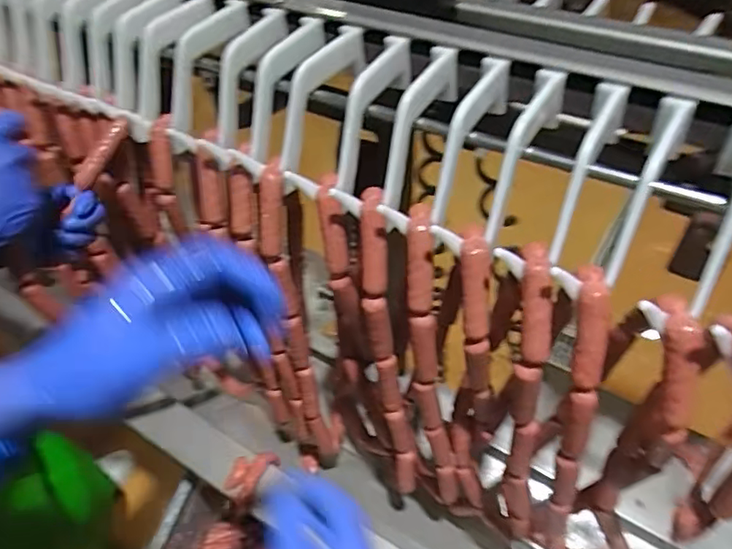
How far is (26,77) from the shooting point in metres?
0.661

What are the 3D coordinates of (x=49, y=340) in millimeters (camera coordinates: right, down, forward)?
(-167, 35, 290)

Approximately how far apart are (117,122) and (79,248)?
5.84 inches

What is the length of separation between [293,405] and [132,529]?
33.39 inches

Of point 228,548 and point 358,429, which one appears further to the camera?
point 228,548

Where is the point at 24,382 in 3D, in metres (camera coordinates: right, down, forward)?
(-0.179, 0.056, 0.288)

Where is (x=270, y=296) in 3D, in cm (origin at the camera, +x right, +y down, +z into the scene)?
(-5.8, 1.3, 33.3)

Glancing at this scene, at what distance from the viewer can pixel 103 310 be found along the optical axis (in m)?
0.283

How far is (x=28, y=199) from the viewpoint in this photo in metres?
0.508

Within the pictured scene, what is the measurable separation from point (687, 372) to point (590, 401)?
0.074m

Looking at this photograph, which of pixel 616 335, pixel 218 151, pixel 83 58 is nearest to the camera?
pixel 616 335

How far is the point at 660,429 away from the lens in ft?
1.396

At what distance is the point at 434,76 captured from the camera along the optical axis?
19.37 inches

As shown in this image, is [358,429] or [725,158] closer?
[725,158]

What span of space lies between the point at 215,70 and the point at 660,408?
1.715 feet

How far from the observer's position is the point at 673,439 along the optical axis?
423 millimetres

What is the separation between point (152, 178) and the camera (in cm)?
69.4

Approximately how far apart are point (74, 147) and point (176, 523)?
24.56 inches

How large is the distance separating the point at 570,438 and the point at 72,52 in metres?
0.727

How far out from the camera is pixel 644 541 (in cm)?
80.3

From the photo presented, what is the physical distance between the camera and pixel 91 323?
28.3 cm

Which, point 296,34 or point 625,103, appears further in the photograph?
point 296,34

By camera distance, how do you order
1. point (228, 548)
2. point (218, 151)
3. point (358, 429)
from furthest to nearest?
point (228, 548), point (358, 429), point (218, 151)
